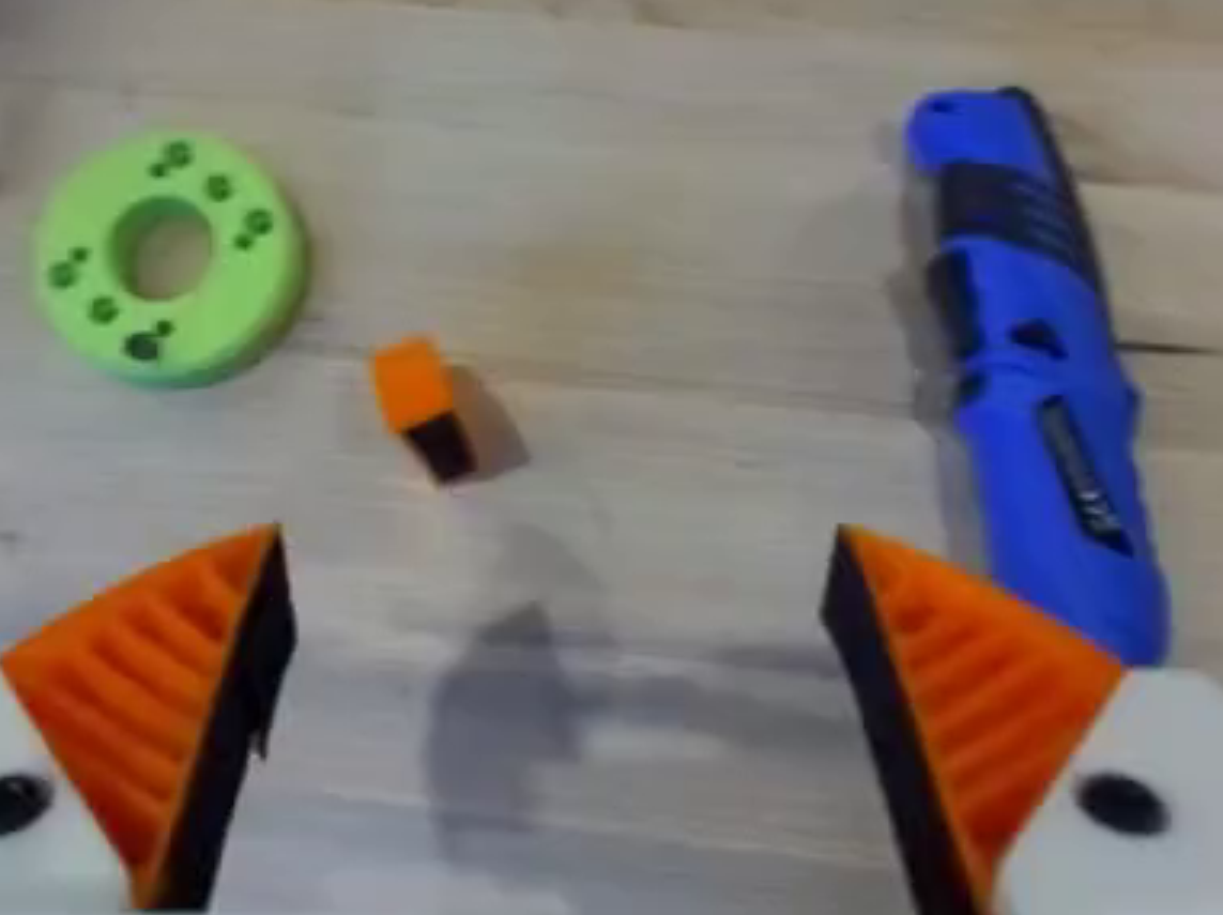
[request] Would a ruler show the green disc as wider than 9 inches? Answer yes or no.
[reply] No
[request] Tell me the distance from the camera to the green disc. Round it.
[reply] Around 15 inches
